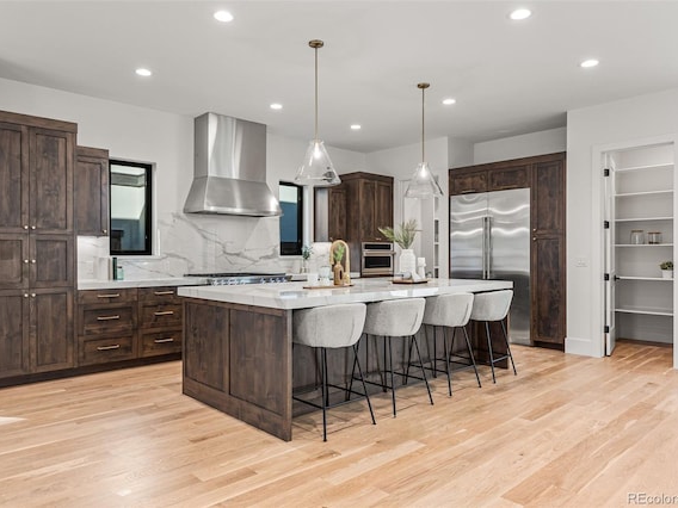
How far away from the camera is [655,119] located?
5.18m

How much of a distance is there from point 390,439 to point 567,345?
364 cm

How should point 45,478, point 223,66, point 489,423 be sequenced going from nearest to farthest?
point 45,478, point 489,423, point 223,66

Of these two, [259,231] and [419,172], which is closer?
[419,172]

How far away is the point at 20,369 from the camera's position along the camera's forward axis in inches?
164

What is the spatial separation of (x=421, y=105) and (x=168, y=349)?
3.80 m

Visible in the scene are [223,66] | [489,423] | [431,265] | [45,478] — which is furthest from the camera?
[431,265]

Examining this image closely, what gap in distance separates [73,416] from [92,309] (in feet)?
4.68

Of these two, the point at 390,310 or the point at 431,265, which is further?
the point at 431,265

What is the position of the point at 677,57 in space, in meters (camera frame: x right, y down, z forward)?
(2.84, -1.65, 4.26)

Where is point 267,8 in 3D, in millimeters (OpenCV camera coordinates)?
(-477, -1643, 3298)

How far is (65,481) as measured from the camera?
2410 millimetres

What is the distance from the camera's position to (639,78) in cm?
474

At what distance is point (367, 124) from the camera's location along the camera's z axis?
6328 mm

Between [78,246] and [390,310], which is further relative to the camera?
[78,246]

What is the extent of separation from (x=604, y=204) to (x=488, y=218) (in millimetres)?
1343

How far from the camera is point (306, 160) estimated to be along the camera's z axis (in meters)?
3.99

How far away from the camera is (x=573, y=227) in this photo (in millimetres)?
5791

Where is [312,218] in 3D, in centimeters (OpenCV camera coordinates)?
(-40, -52, 733)

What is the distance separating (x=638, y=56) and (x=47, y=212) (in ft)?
17.2

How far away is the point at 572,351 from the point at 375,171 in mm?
3957

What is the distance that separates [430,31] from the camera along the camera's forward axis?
3683 millimetres

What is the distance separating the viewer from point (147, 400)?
379 cm
